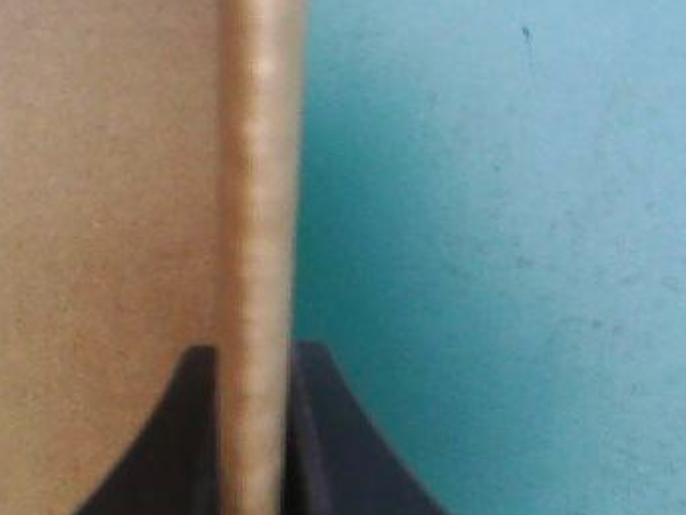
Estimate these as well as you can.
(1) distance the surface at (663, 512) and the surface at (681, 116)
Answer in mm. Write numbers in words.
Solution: one hundred thirteen millimetres
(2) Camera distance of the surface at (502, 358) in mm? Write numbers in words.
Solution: three hundred three millimetres
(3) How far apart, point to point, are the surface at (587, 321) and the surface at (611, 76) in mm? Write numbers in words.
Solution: seventy-three millimetres
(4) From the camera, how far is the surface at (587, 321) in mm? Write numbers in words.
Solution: three hundred one millimetres
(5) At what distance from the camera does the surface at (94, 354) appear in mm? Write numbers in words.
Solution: one hundred sixty-eight millimetres
